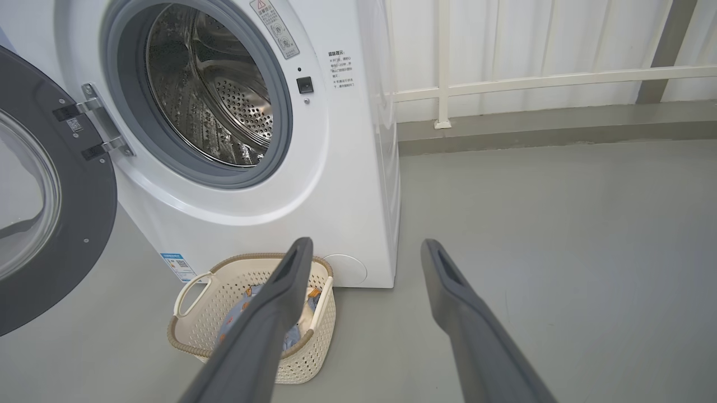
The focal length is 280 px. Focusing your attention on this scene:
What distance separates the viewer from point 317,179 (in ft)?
1.57

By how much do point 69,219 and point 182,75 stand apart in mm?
336

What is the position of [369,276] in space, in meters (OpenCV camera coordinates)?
(0.029, 0.164, 0.591)

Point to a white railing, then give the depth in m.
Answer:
[538, 81], 1.080 m

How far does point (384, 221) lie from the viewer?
503 mm

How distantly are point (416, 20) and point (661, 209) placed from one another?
3.168ft

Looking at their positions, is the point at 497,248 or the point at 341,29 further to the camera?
the point at 497,248

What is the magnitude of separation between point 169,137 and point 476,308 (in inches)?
24.51

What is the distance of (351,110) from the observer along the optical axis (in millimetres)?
399

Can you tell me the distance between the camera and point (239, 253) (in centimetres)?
62.5

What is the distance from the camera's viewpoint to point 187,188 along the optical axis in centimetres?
56.1

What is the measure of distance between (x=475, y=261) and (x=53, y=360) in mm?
1013

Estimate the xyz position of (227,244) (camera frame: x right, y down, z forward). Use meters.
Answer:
(-0.282, 0.099, 0.615)

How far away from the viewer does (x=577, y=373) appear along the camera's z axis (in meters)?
0.43

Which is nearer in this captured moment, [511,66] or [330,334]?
[330,334]

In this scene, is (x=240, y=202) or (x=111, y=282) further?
(x=111, y=282)

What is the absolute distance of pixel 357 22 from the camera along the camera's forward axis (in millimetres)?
339

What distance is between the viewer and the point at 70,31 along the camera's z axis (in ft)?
1.33
